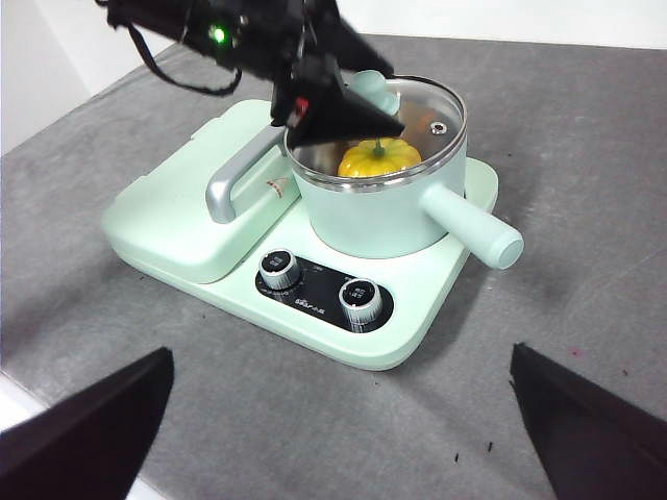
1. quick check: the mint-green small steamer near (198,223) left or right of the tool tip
left
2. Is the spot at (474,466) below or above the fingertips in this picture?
below
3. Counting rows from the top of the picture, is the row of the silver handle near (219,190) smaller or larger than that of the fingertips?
smaller
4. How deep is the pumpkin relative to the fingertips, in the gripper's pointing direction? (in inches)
12.4
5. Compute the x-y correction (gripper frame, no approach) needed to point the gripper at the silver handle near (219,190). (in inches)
left 4.4 / down 1.3
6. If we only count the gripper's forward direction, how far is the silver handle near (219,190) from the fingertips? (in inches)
12.3
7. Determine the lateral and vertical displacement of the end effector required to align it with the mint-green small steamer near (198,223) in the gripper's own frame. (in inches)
left 5.4 / down 2.7
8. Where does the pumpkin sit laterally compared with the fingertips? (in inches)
right 1.5
